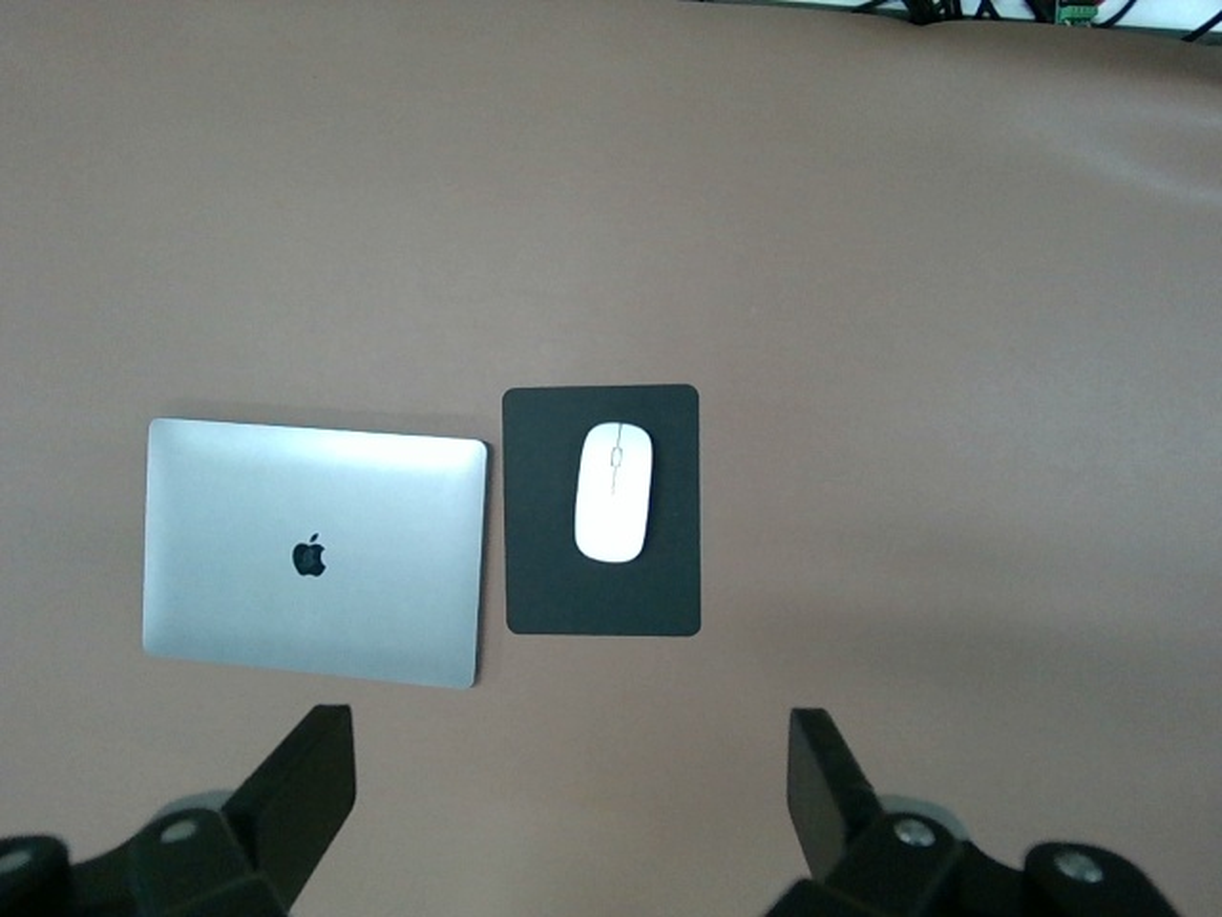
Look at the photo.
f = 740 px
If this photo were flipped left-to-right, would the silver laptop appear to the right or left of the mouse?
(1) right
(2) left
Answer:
1
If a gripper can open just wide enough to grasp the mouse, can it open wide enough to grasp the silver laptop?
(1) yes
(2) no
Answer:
2
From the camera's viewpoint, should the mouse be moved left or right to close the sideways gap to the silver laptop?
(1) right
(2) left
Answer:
2
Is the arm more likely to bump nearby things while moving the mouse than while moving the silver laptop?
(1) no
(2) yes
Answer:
1
